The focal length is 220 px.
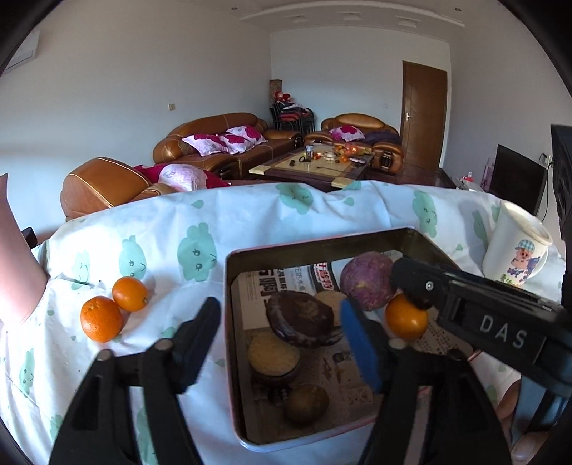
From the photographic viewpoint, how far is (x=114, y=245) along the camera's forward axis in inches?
8.49

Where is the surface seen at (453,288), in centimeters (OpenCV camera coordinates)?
(6.4, 1.6, 6.0)

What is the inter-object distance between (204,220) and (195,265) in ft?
0.16

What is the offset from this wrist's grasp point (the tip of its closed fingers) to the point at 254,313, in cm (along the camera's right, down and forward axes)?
(-2.1, 2.4, 5.1)

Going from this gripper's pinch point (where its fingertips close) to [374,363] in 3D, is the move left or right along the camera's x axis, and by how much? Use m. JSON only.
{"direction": "right", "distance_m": 0.035}

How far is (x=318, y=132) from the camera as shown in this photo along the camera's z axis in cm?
324.4

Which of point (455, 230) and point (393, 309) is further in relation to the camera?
point (455, 230)

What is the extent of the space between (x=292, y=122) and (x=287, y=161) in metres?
2.26

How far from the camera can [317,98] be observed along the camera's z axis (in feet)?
11.47

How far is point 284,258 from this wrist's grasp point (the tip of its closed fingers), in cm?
7.4

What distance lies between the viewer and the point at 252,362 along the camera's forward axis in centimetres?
11.7

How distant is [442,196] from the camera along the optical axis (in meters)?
0.25

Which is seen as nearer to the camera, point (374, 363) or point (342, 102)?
point (374, 363)

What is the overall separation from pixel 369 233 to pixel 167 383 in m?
0.20

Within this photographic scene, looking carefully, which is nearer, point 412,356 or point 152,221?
point 412,356

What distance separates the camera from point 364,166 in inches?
65.96

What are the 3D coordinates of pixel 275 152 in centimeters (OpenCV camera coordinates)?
(-6.0, -119.4, 268.1)

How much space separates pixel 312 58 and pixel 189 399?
15.641 ft

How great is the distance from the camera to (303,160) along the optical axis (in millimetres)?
1744

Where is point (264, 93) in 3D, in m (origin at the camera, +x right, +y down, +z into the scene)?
(-0.306, -2.939, 3.533)

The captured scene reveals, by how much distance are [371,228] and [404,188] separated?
3.55 inches

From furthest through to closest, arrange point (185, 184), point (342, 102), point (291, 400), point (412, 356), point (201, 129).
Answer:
point (342, 102)
point (201, 129)
point (185, 184)
point (291, 400)
point (412, 356)

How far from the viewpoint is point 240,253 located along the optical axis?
185 mm

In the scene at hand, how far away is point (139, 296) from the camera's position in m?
0.18

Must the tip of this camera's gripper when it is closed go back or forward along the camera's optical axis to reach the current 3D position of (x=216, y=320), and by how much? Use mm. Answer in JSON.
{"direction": "back", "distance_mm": 31}

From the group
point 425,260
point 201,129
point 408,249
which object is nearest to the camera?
point 425,260

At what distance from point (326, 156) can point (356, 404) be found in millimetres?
1970
